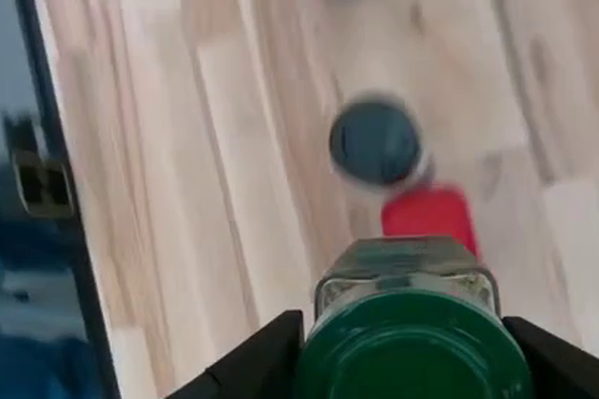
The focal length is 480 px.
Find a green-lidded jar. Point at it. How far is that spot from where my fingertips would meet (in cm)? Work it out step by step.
Where the fingertips would meet: at (405, 336), depth ≈ 10.9 cm
Green-lidded jar: at (414, 398), depth ≈ 8.2 cm
Ahead = object depth - fingertip depth = 8.2 - 10.9 = -2.7 cm
Right of the fingertips ≈ -0.1 cm
Down from the fingertips ≈ 0.6 cm
Total distance = √(ahead² + right² + down²) = √((-2.7)² + (-0.1)² + 0.6²) = 2.8 cm
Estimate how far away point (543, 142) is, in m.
0.317
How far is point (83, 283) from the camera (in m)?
0.408
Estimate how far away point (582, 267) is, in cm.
31.3
